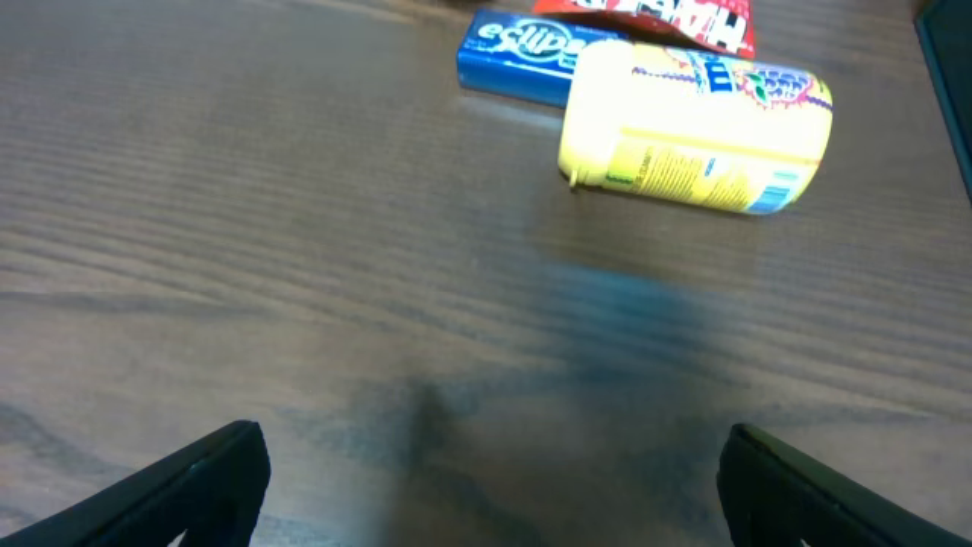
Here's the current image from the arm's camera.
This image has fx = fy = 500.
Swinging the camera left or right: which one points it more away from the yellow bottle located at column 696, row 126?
left

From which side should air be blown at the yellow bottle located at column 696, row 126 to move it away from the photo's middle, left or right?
left

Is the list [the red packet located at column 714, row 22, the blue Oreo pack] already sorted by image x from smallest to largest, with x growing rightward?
no

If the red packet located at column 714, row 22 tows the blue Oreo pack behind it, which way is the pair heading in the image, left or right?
right

